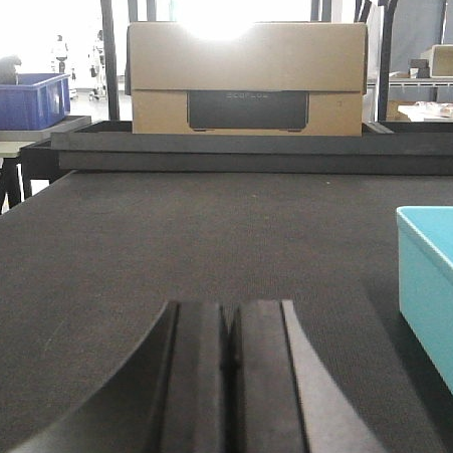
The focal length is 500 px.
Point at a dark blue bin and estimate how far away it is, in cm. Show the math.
Pixel: (5, 101)
Endpoints: (7, 83), (7, 130)
Apparent size = 130 - 83 = 47 px
Real size ~ 14.1 cm
Distance from the camera = focal length * real size / apparent size = 500 * 14.1 / 47 = 150.0 cm
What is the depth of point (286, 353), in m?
0.088
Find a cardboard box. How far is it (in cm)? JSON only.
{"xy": [245, 78], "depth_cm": 97.6}
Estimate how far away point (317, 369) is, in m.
0.085
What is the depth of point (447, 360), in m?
0.365
